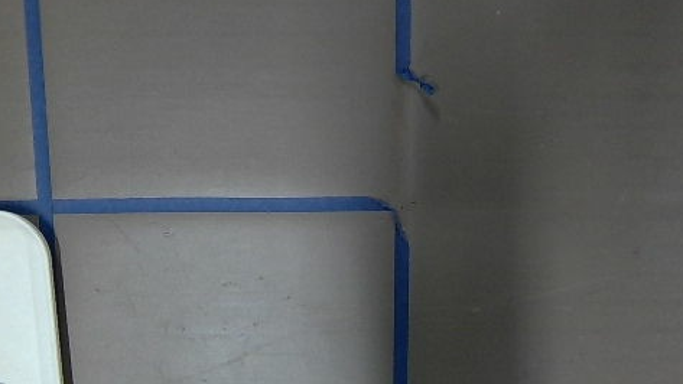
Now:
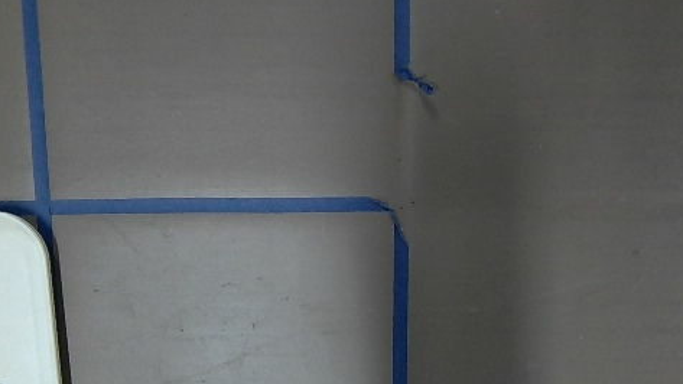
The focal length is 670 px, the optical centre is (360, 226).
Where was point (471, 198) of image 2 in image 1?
[472, 198]
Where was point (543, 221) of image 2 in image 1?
[544, 221]
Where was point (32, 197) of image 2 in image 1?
[34, 196]
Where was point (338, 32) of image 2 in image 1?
[340, 32]
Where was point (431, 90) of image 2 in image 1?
[432, 90]
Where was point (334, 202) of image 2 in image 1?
[335, 202]
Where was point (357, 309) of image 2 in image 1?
[358, 309]
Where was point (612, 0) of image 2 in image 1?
[613, 1]
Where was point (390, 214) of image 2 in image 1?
[391, 214]
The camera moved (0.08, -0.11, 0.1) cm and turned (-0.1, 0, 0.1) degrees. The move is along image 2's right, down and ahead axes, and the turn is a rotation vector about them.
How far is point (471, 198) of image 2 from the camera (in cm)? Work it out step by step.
Same point in image 1: (472, 198)
Lens distortion: small
Corrected for the turn = (472, 198) rotated by (0.1, 0, -0.1) degrees = (472, 197)
Disparity in x = 472 - 471 = 1 px, too small to triangulate
Depth by eye ≈ 45.0 cm
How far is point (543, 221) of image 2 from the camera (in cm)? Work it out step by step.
Same point in image 1: (544, 221)
Lens distortion: small
Corrected for the turn = (544, 221) rotated by (0.1, 0, -0.1) degrees = (544, 220)
Disparity in x = 544 - 543 = 1 px, too small to triangulate
Depth by eye ≈ 45.3 cm
